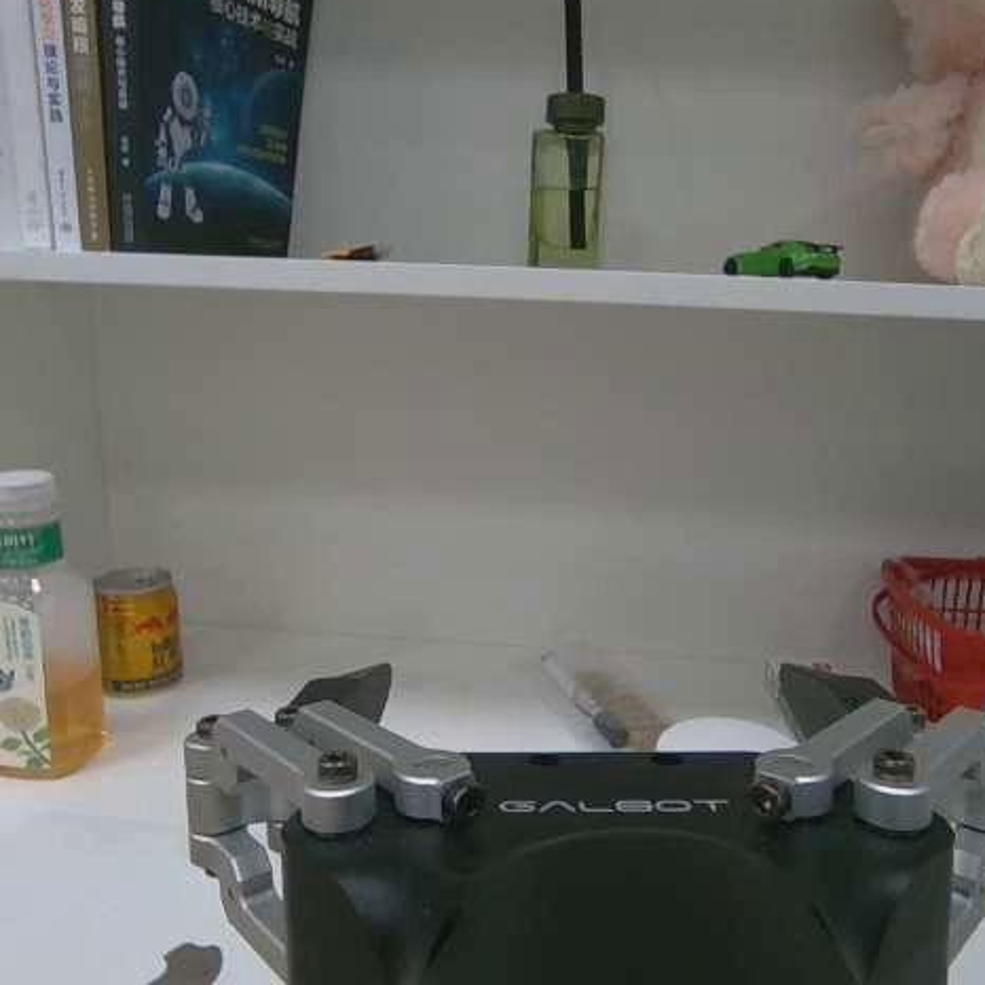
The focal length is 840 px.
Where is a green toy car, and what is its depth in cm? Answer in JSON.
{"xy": [781, 261], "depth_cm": 52.0}
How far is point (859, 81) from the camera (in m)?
0.658
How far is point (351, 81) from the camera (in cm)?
68.3
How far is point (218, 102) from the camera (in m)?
0.594
